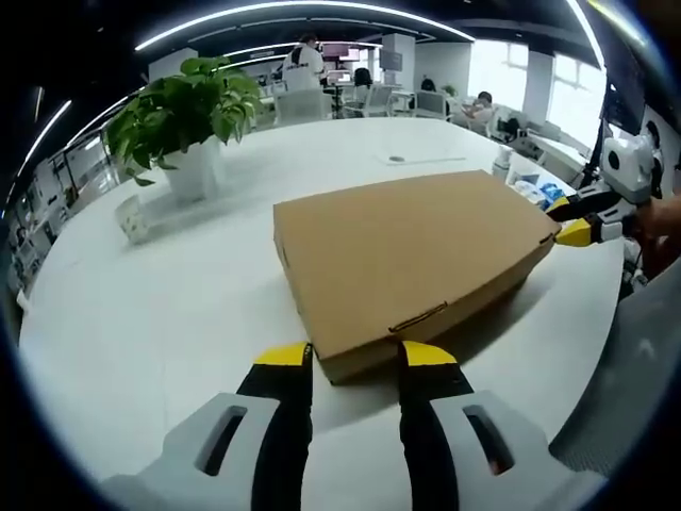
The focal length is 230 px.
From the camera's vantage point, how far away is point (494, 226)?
179 millimetres

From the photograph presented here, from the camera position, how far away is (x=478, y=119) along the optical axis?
257.8cm

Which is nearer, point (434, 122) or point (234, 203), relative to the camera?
point (234, 203)

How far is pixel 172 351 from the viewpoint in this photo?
0.562 ft

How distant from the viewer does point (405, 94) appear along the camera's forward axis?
3.14m

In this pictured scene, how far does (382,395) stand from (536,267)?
0.29 metres

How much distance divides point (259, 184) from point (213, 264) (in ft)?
0.76

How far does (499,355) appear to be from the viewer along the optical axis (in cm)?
17.5

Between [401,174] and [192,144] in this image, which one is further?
[401,174]

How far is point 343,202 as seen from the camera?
0.20 meters

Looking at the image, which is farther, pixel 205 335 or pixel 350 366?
pixel 205 335

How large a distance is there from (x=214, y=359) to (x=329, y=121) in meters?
0.99

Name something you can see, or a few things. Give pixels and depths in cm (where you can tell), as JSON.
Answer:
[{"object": "small cup", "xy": [130, 218]}, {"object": "white round table", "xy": [160, 320]}, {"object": "potted plant", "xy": [186, 118], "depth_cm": 26.4}, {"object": "flat brown cardboard shoe box", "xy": [411, 256], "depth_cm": 15.2}]

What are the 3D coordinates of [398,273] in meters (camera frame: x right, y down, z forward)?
(0.030, 0.017, 0.141)

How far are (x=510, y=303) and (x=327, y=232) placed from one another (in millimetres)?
232

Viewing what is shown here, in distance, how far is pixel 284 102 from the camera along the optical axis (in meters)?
1.68

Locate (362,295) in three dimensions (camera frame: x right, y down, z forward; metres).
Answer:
(0.007, 0.028, 0.130)

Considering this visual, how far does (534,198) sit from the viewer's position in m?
0.28
